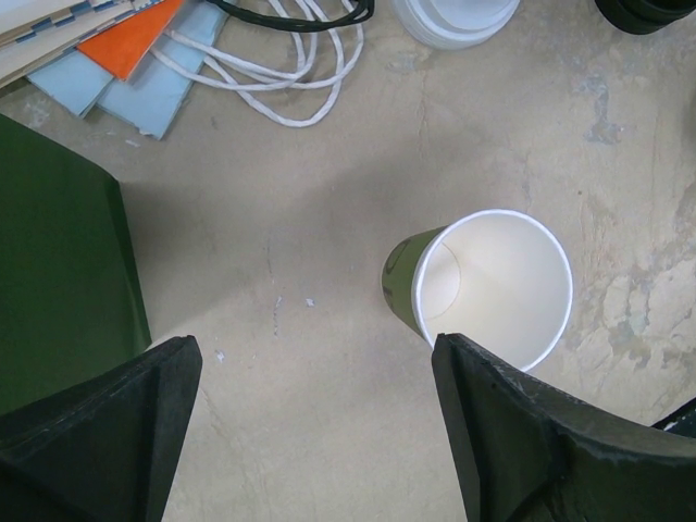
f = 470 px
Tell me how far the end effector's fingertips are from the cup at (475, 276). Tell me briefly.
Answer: Approximately 21.2 cm.
